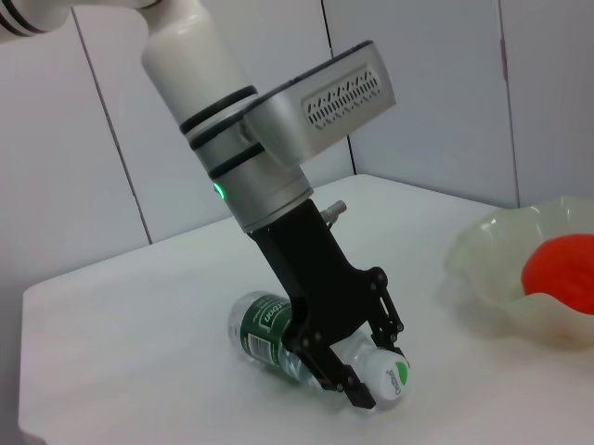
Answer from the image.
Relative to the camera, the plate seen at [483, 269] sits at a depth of 0.525m.
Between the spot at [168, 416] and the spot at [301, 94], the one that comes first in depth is the spot at [301, 94].
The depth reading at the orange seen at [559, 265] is 0.451m.
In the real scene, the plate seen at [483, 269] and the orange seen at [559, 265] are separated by 0.083m, point to point.
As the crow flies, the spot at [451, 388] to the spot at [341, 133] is 0.221m.
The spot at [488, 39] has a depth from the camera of 0.676m.
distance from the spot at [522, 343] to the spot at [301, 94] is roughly 0.285m
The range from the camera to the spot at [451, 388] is 0.425m.
